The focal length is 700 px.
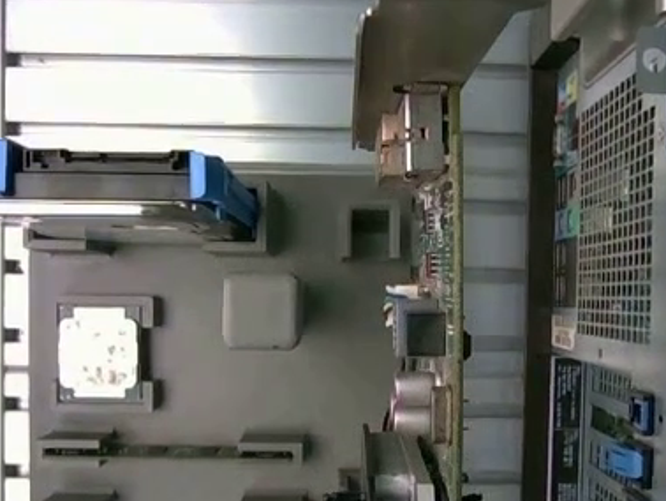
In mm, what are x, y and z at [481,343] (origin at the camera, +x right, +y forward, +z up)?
(87, 401, -54)

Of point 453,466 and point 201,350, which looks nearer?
point 453,466

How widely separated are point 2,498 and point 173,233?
0.212 m

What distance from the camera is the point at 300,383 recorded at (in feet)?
1.308

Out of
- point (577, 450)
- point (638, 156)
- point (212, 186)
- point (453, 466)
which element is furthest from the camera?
point (577, 450)

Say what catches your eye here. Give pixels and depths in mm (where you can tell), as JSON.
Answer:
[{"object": "memory stick", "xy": [170, 452], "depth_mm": 384}, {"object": "processor chip", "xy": [96, 350], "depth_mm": 386}, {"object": "gpu", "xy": [441, 309]}, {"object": "fixture", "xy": [310, 468], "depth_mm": 395}]

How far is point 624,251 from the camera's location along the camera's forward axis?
289 mm

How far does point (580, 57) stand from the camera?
356 mm

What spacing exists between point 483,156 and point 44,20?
266mm

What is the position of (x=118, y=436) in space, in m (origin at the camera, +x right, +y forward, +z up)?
(-0.124, 0.397, -0.108)

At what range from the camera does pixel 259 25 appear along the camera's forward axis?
416 mm

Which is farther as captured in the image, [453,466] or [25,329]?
[25,329]

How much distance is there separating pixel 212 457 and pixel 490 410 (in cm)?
16.2

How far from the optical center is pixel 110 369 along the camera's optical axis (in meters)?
0.385

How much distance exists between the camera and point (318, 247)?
403 mm

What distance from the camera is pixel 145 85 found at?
41.6 centimetres

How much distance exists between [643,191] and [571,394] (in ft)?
0.494

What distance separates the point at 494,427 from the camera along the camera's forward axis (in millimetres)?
398
